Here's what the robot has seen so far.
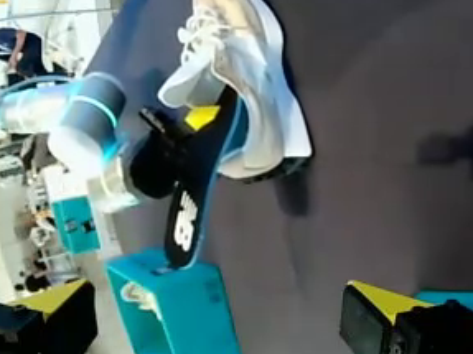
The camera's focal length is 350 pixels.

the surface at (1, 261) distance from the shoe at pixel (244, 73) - 7.587 metres
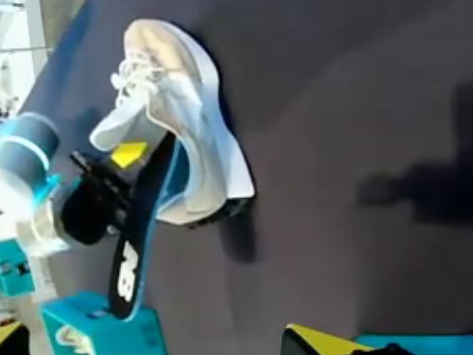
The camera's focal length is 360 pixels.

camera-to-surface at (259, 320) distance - 0.444 metres
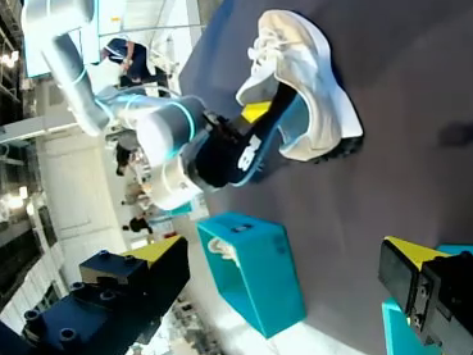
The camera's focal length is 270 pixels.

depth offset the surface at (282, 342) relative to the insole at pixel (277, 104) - 2.789 metres
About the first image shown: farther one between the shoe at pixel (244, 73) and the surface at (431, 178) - the shoe at pixel (244, 73)
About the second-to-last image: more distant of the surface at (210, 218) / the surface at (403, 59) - the surface at (210, 218)
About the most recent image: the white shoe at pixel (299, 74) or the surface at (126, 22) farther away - the surface at (126, 22)
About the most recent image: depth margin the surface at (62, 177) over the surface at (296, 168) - 5.753 metres
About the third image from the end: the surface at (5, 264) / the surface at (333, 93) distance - 7.661 metres
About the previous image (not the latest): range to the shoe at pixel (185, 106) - 0.393 metres
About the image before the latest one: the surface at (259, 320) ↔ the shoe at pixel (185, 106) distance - 0.288 metres
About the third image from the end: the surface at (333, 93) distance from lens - 0.372 metres
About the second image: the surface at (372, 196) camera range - 0.324 metres
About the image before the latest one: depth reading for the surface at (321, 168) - 0.359 metres
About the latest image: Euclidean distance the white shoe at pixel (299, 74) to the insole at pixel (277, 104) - 0.054 metres
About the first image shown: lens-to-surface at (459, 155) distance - 0.273 metres
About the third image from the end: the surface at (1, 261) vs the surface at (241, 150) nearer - the surface at (241, 150)
